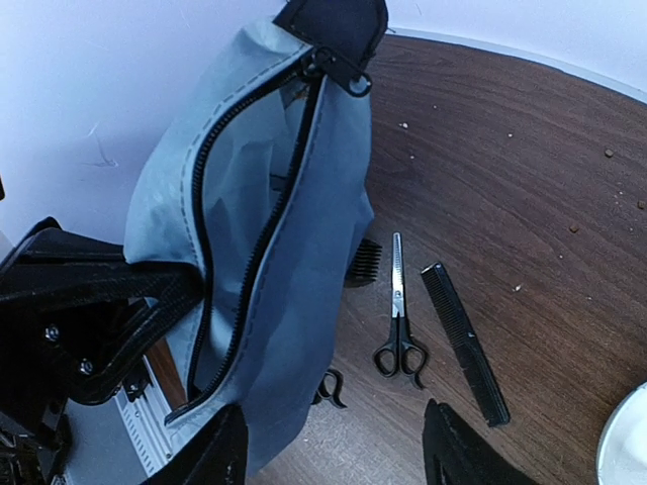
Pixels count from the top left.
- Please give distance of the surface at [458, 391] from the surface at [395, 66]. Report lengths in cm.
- ~45.7 cm
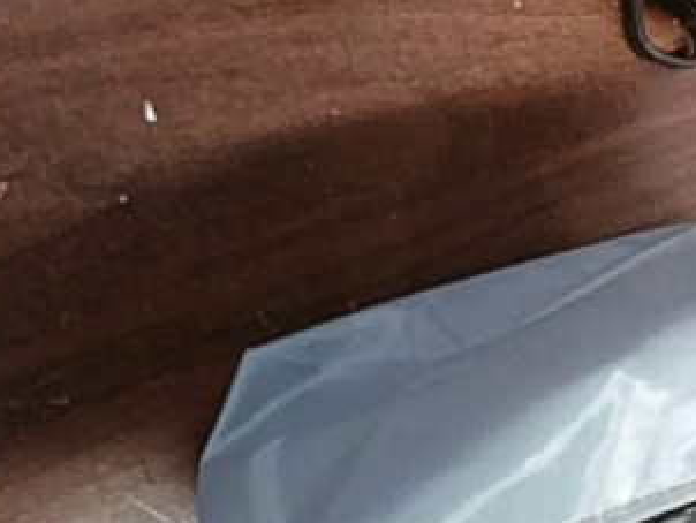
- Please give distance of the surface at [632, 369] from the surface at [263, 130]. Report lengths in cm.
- ~10.9 cm
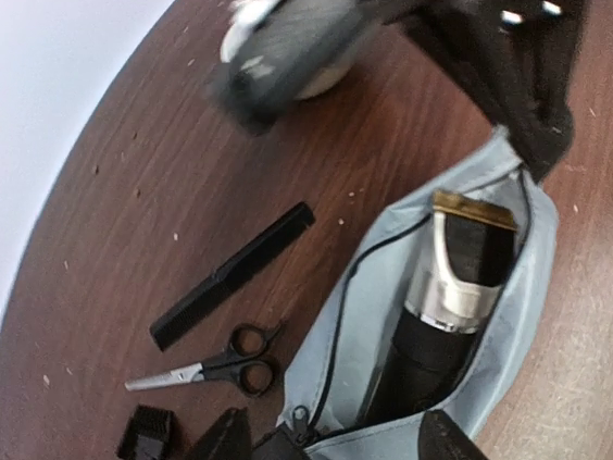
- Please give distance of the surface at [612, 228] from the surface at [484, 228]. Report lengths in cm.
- ~13.6 cm
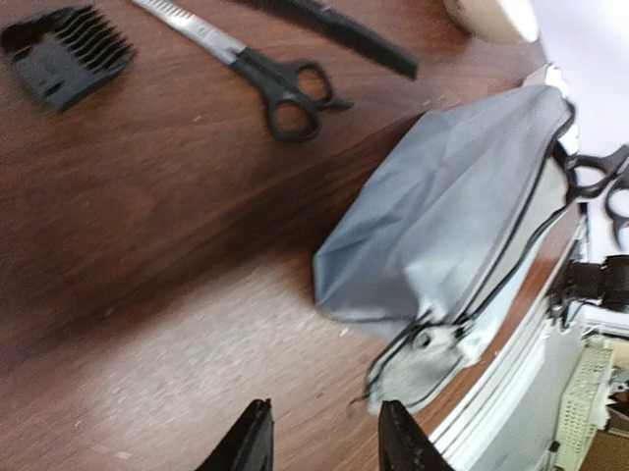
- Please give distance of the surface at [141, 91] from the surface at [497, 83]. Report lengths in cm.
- ~35.6 cm
